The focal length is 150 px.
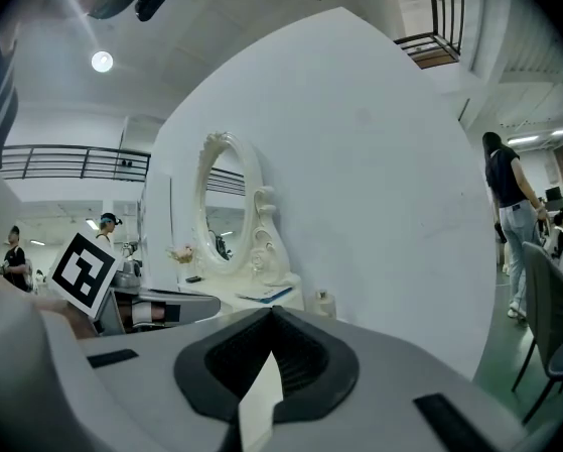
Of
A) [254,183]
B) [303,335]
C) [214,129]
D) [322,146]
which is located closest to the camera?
[303,335]

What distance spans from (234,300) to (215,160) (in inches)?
28.88

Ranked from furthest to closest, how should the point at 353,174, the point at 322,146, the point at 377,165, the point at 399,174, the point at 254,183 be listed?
the point at 254,183
the point at 322,146
the point at 353,174
the point at 377,165
the point at 399,174

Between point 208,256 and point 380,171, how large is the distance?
2.585ft

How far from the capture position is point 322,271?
16.87 inches

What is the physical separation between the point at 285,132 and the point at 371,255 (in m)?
0.49

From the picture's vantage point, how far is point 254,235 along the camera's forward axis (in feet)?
1.65

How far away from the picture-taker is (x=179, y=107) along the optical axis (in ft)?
4.92

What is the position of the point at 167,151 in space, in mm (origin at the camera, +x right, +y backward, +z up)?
(-1488, -1606, 997)

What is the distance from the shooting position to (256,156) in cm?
54.9

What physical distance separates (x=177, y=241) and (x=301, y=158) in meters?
1.26

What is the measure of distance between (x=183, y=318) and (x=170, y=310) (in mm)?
18

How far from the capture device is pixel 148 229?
1111 millimetres

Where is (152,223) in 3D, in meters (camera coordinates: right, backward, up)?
(-1.197, -1.150, 0.032)

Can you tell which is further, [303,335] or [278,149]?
[278,149]

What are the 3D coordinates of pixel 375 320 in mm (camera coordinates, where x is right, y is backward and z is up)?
(252, -332, -247)

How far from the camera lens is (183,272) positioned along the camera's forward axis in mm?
810

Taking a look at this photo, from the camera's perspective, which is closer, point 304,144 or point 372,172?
point 372,172

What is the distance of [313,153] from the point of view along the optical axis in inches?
17.69

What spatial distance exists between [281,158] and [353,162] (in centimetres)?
24.8

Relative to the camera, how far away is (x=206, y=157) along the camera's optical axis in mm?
740

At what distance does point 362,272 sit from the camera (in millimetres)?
364

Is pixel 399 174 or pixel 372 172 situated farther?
pixel 372 172
